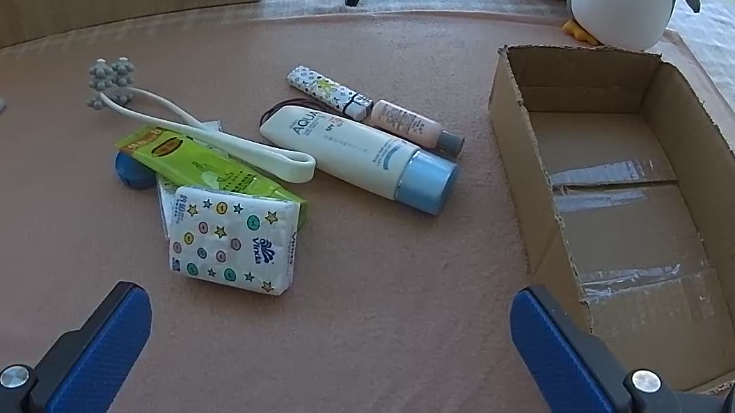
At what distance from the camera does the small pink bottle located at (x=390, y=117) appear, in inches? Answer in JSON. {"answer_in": 12.7}
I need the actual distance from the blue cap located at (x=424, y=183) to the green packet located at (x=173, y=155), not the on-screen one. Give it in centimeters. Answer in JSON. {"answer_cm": 17.9}
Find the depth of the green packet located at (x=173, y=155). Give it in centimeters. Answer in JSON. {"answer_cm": 30.2}
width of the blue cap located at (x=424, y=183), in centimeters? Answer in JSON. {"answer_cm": 3.3}
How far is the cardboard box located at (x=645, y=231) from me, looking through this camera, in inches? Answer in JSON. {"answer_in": 9.8}
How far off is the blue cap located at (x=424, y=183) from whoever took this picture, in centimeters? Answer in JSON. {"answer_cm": 26.8}
